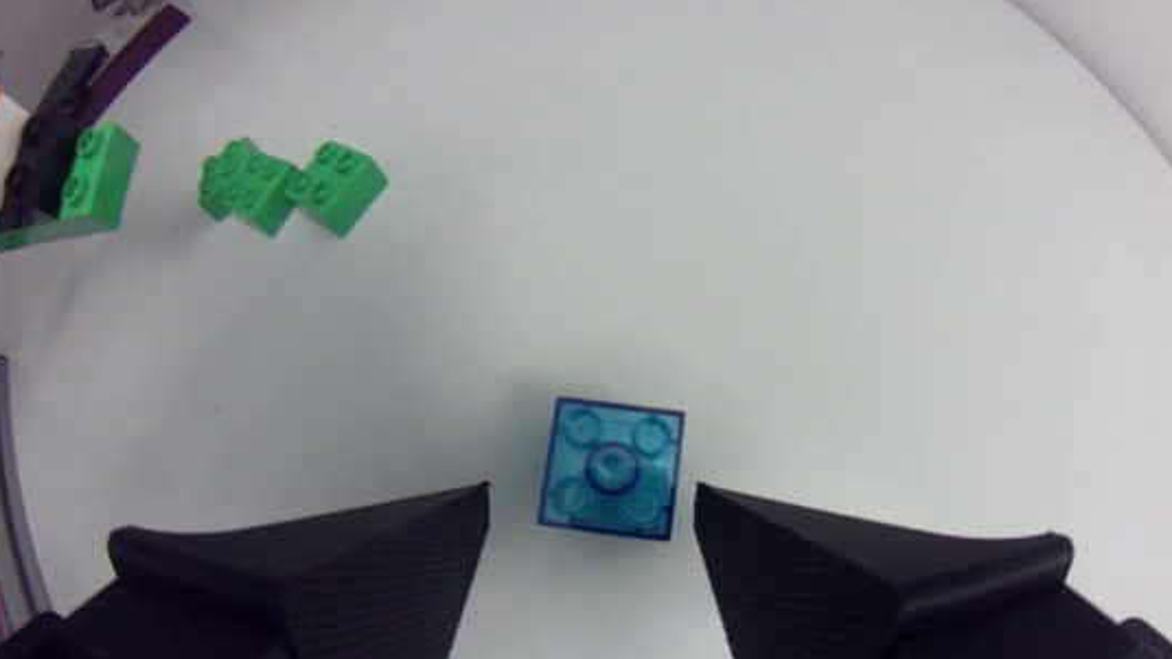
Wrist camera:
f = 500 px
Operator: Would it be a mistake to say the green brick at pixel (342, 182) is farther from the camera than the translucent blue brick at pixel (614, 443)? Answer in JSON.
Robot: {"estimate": "no"}
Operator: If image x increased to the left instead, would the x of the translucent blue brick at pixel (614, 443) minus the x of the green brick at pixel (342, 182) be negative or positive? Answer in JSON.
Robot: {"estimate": "negative"}
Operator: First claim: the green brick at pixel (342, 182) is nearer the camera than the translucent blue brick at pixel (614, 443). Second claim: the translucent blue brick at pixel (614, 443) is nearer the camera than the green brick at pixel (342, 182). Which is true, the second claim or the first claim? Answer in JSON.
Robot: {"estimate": "the second claim"}
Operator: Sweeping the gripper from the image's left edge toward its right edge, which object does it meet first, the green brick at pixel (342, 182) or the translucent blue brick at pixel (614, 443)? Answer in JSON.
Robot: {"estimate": "the green brick"}
